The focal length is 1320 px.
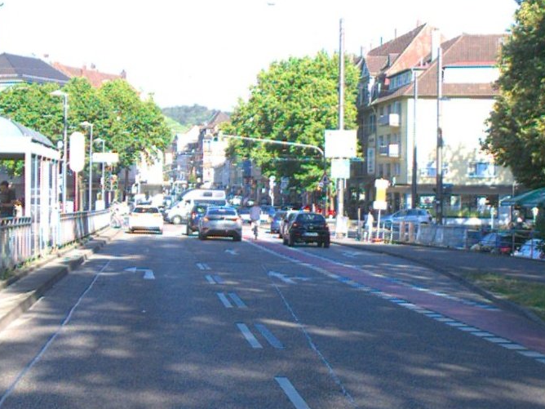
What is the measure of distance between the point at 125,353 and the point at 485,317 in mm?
7305

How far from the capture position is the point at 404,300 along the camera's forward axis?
22.6 m

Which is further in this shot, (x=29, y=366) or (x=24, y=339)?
(x=24, y=339)

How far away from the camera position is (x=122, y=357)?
13.3m

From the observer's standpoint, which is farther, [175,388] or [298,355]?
[298,355]

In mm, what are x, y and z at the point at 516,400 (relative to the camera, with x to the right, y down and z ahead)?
(1990, 1531, 10911)

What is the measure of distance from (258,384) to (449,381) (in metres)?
1.83

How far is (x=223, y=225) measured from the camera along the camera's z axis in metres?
59.6

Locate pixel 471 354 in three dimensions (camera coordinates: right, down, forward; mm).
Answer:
(2152, 1550, 14406)

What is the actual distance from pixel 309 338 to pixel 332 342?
16.5 inches

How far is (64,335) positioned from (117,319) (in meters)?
2.00

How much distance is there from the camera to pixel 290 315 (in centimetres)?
1880

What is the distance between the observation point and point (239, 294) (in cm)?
2260

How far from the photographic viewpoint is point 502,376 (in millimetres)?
12547

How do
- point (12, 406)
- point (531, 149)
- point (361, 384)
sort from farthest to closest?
1. point (531, 149)
2. point (361, 384)
3. point (12, 406)

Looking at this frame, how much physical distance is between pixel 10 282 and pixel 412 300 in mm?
6814

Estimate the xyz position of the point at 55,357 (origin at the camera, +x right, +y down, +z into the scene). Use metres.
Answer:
(-2.18, 1.47, 13.18)

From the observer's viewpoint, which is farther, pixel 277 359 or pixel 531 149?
pixel 531 149

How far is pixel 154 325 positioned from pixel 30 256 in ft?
33.6

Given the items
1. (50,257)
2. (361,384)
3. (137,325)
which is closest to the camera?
(361,384)

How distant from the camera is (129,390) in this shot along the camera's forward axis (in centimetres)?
1090

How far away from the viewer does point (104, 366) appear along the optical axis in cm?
1246

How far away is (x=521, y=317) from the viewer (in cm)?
1925
